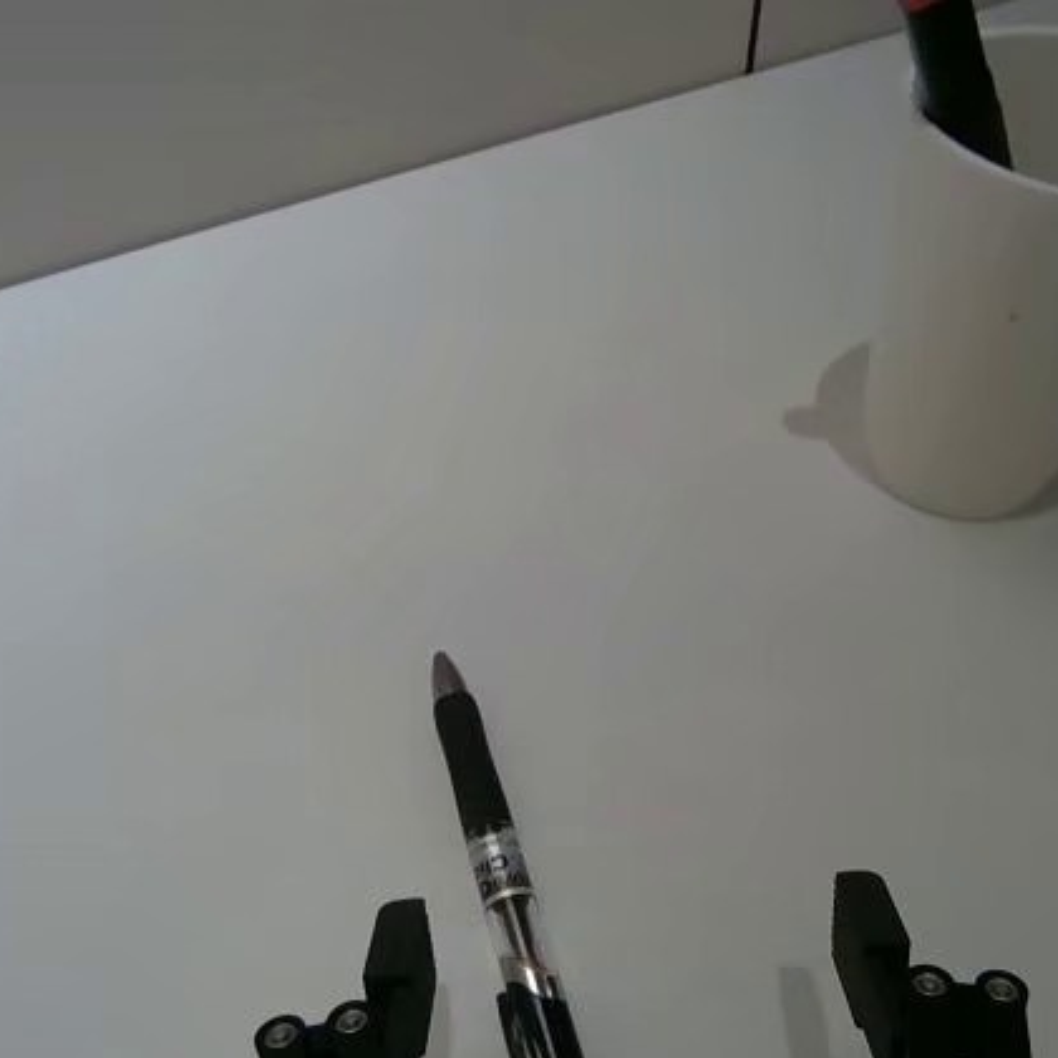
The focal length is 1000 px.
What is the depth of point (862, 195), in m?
0.422
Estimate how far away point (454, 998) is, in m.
0.210
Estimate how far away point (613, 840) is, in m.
0.233
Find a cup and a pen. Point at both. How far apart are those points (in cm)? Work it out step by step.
Cup: pixel (1036, 275), depth ≈ 22.6 cm
Pen: pixel (958, 99), depth ≈ 21.9 cm
Offset in the image plane ≈ 4.2 cm
Depth offset = 22.6 − 21.9 = 0.7 cm
Total distance = √(offset in the image plane² + depth offset²) = √(4.2² + 0.7²) = 4.3 cm
